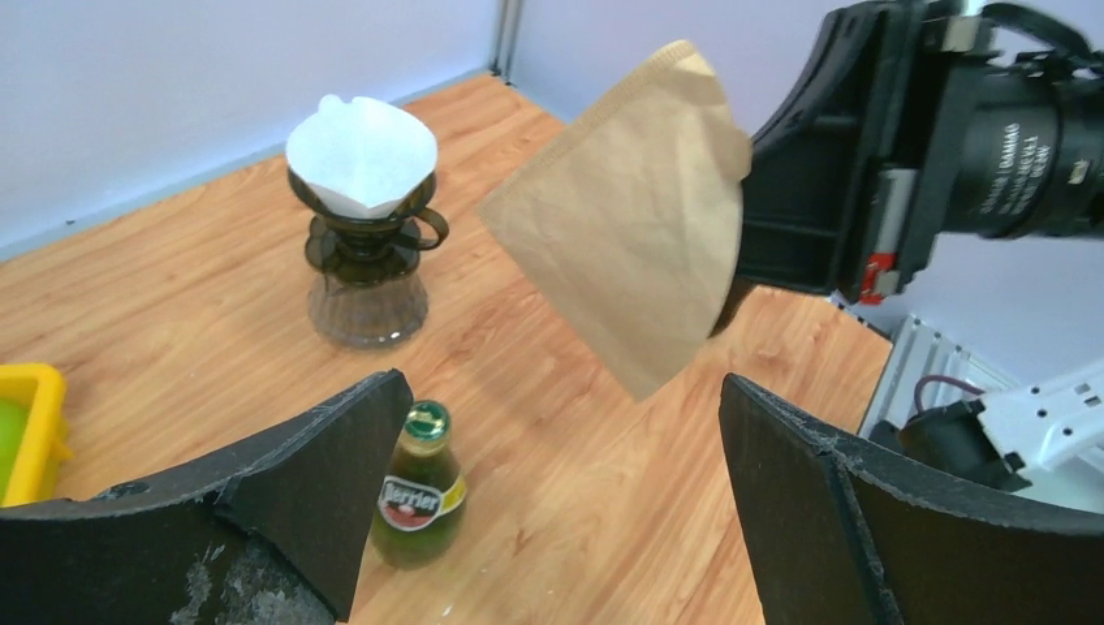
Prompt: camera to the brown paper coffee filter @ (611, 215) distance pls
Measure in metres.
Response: The depth is 0.224 m.

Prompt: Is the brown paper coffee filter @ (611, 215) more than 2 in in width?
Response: Yes

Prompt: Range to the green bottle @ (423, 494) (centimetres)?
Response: Around 32.6 cm.

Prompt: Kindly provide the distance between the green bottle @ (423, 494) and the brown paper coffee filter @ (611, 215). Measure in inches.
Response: I'd say 8.0 in.

